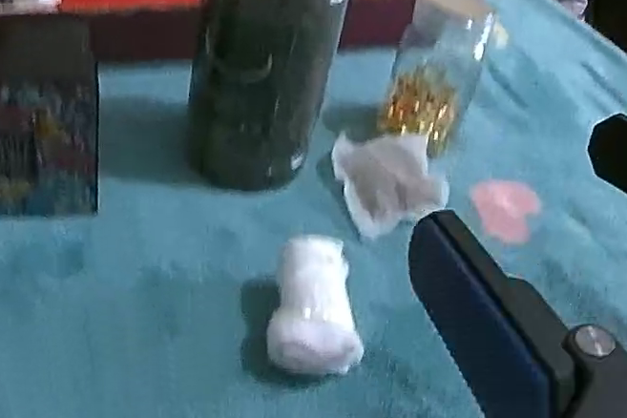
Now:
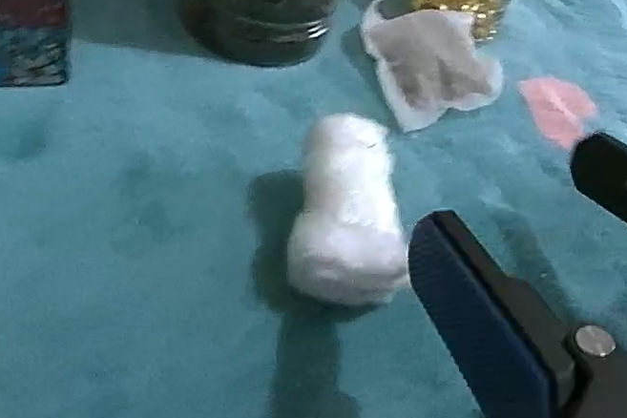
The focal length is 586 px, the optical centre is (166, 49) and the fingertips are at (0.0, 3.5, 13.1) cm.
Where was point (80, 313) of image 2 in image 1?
[113, 388]
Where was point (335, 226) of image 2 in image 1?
[301, 320]
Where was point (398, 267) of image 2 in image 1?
[346, 346]
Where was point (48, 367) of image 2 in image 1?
out of view
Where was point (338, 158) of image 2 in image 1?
[303, 270]
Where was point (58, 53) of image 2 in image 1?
[91, 193]
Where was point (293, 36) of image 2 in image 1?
[274, 170]
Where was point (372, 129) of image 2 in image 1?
[331, 245]
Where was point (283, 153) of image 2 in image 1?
[265, 263]
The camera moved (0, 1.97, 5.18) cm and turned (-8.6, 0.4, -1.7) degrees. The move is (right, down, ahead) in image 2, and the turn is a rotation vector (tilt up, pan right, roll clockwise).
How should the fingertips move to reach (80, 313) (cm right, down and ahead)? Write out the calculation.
In image 1: (113, 388)
Lens distortion: too large to triangulate
Estimated depth ~ 12.2 cm
Right of the camera ~ -1.9 cm
Down from the camera ~ 6.0 cm
From the fingertips = (right, down, depth) - fingertips = (-1.9, 6.0, 12.2) - (0.0, 3.5, 13.1) = (-1.9, 2.5, -0.9) cm
Between the fingers? no
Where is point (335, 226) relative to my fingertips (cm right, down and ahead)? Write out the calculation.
In image 1: (301, 320)
Lens distortion: too large to triangulate
Estimated depth ~ 12.5 cm
Right of the camera ~ 3.8 cm
Down from the camera ~ 4.0 cm
From the fingertips = (right, down, depth) - fingertips = (3.8, 4.0, 12.5) - (0.0, 3.5, 13.1) = (3.8, 0.5, -0.6) cm
Between the fingers? maybe
